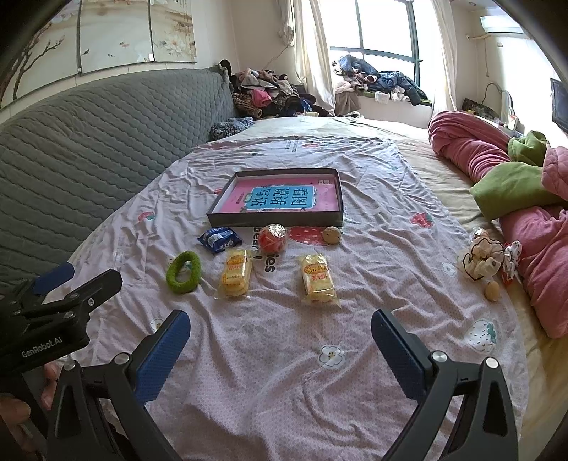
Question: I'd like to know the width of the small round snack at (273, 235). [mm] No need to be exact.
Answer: It's about 51 millimetres across.

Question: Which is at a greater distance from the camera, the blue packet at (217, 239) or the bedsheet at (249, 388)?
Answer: The farther one is the blue packet.

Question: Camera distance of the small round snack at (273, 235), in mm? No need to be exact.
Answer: 360 millimetres or so.

